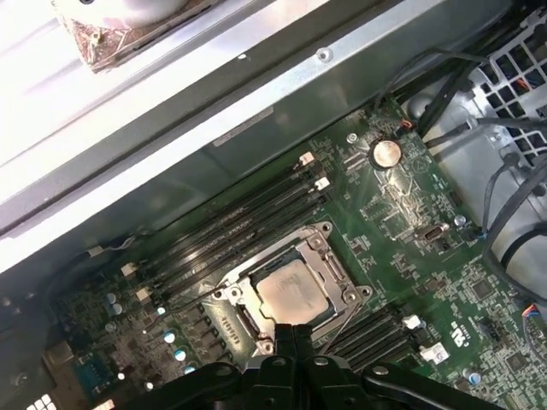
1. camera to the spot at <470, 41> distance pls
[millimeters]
I'd say 251 mm.
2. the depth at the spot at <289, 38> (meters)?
It's roughly 0.104 m from the lens.
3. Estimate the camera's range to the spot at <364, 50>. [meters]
Looks like 0.108 m.
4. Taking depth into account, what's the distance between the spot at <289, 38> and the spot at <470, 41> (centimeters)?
Roughly 21.8 cm.
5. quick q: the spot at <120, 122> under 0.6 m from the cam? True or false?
True.
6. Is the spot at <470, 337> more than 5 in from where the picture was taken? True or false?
True.
